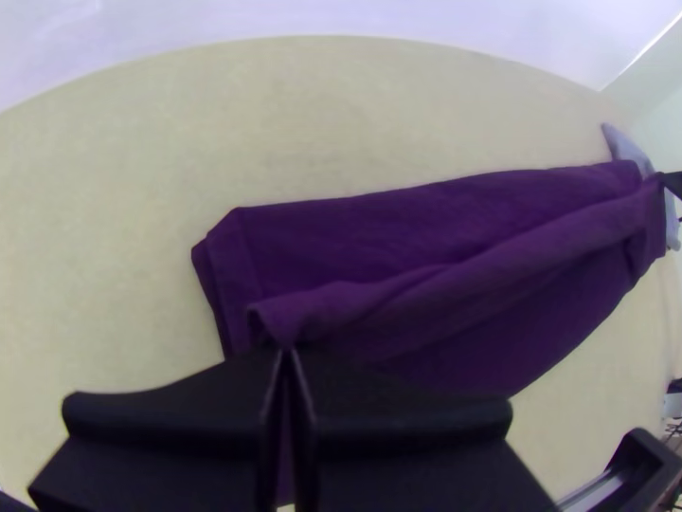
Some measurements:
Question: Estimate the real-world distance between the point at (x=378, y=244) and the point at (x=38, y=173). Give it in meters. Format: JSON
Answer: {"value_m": 0.250}

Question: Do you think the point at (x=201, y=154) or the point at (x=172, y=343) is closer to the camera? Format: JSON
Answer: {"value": "point at (x=172, y=343)"}

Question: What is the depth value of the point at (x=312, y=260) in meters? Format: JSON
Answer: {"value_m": 0.187}

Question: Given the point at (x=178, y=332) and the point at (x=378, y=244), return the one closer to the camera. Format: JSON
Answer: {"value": "point at (x=178, y=332)"}

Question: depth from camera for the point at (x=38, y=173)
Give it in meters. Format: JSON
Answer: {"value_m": 0.156}

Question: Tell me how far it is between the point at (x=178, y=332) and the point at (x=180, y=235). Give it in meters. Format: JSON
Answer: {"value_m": 0.059}

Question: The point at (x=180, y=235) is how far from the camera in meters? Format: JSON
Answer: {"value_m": 0.181}

